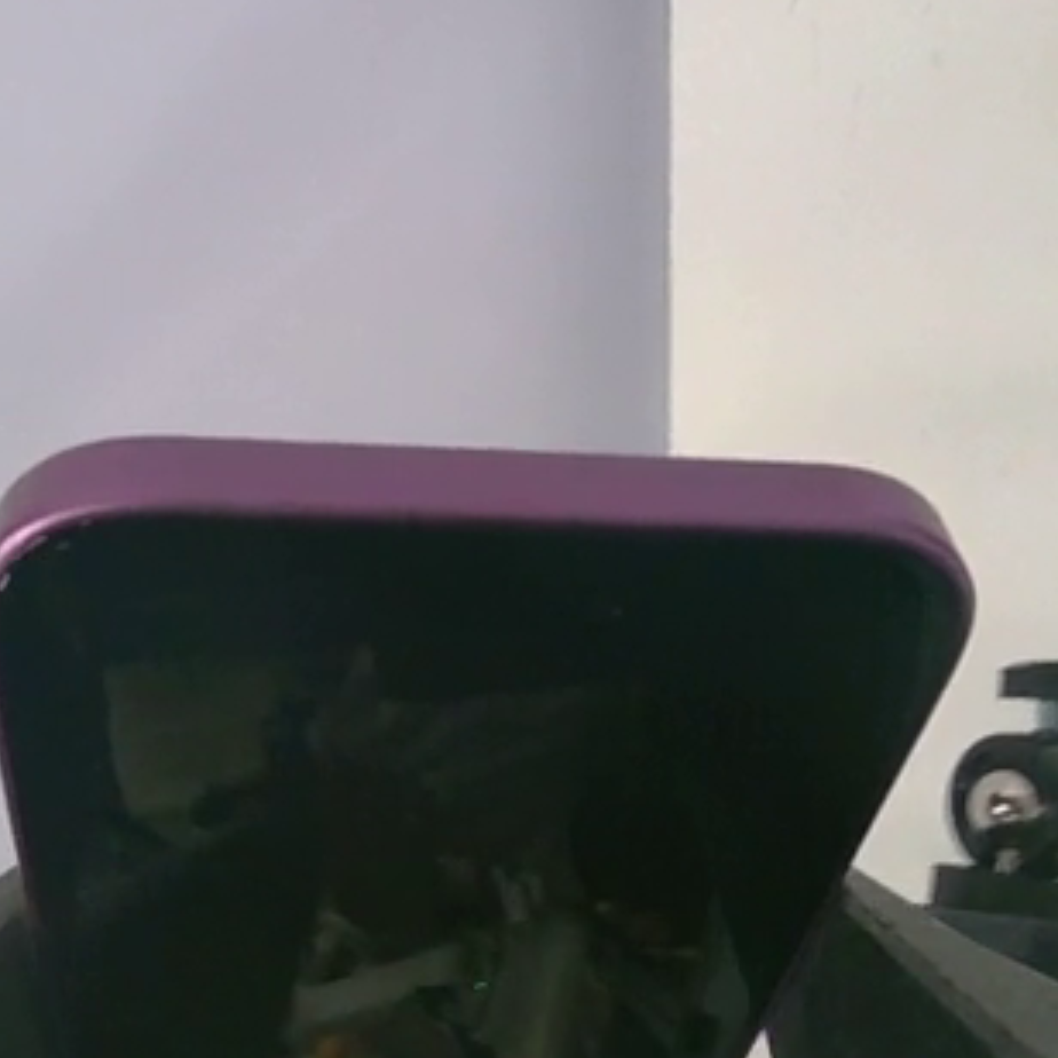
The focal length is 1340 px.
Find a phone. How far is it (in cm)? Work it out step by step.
Location: (444, 781)
Edge pixels: (25, 882), (836, 882)
Size in the image = 836 - 25 = 811 px
Real size ≈ 7.0 cm
Distance from the camera = focal length × real size / size in the image = 1340 × 7.0 / 811 = 11.6 cm
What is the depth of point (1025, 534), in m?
0.462
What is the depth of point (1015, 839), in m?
0.235
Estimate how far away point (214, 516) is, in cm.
8.9
